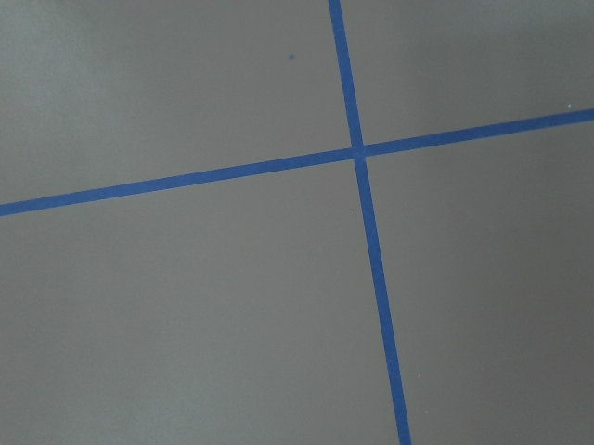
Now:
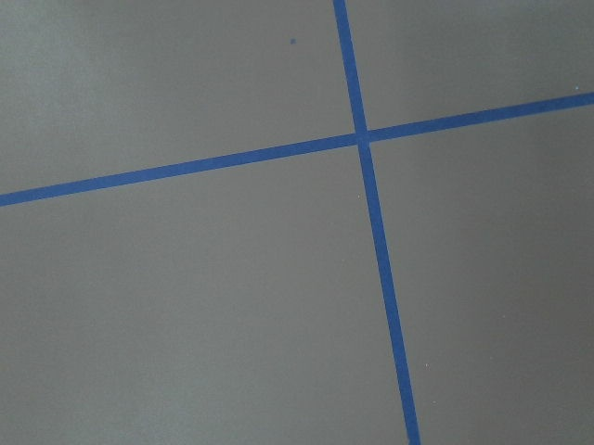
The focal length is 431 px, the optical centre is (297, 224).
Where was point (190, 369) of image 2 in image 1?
[187, 378]
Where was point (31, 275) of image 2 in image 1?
[31, 284]
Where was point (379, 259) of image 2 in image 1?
[373, 271]
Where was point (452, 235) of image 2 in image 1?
[445, 249]
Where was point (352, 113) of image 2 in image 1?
[348, 128]
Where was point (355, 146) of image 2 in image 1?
[352, 161]
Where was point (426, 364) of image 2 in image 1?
[419, 375]
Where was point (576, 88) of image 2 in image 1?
[569, 106]
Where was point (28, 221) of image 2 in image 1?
[29, 230]
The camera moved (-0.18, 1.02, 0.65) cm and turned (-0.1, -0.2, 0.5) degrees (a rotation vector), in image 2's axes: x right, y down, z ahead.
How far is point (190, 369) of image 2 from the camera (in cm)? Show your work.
Match in image 1: (187, 378)
Lens distortion: small
Corrected for the turn = (187, 378) rotated by (0.1, 0.2, -0.5) degrees = (190, 378)
Shift in y = 378 - 369 = 9 px, too small to triangulate
Estimated depth: about 36.9 cm
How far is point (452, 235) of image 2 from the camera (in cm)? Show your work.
Match in image 1: (445, 249)
Lens distortion: small
Corrected for the turn = (445, 249) rotated by (0.1, 0.2, -0.5) degrees = (447, 247)
Shift in y = 247 - 235 = 12 px
Pixels from centre = 247 - 224 = 23 px
Depth = (focal length * move down - pixels from centre * move ahead) / shift = (431 * 1.02 - 23 * 0.65) / 12 = (439.62 - 14.95) / 12 = 424.67 / 12 = 35.4 cm
